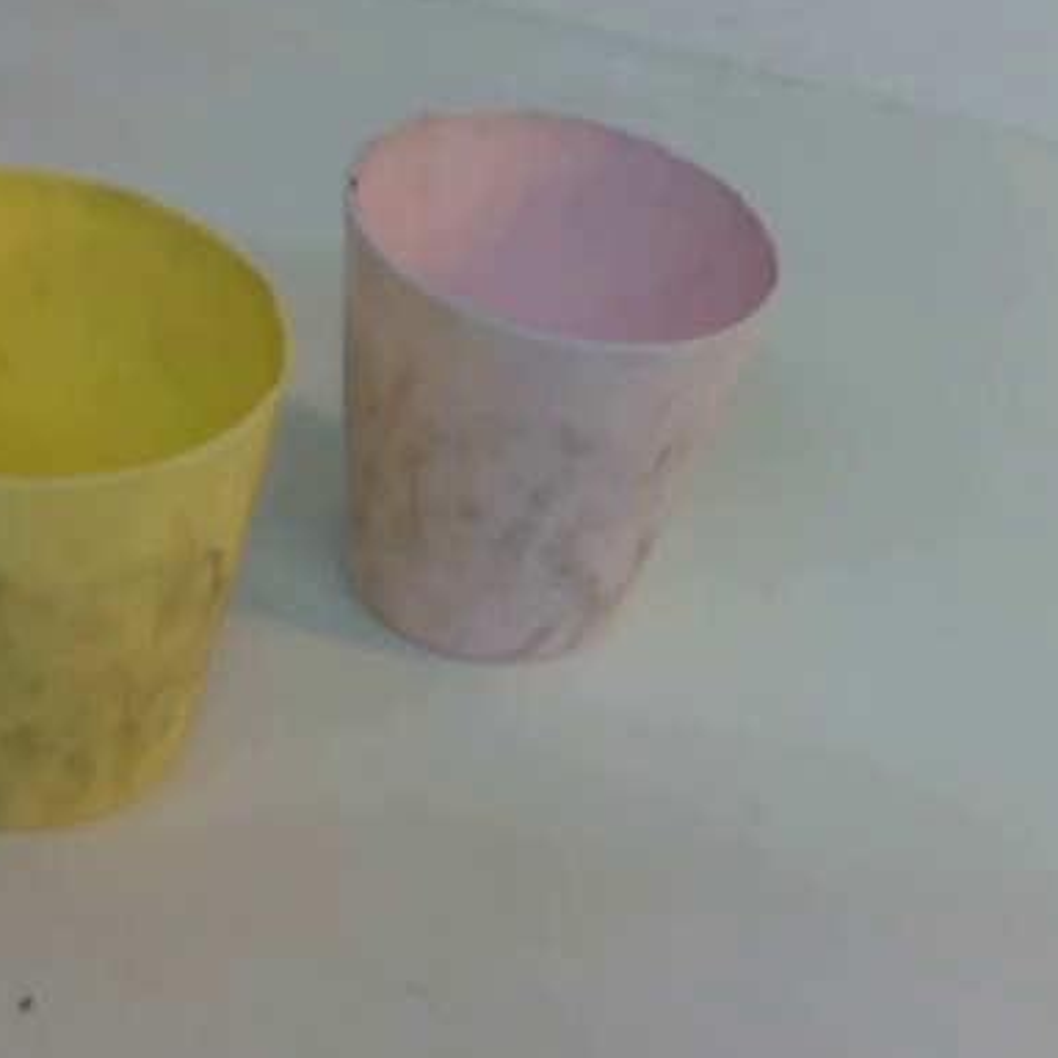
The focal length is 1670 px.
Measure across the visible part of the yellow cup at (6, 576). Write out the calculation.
Real span ≈ 12.2 cm
Endpoints: (6, 169), (6, 830)
Apparent span = 830 − 169 = 661 px
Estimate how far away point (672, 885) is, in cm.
35.2
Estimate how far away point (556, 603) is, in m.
0.376
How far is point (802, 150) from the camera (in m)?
0.628
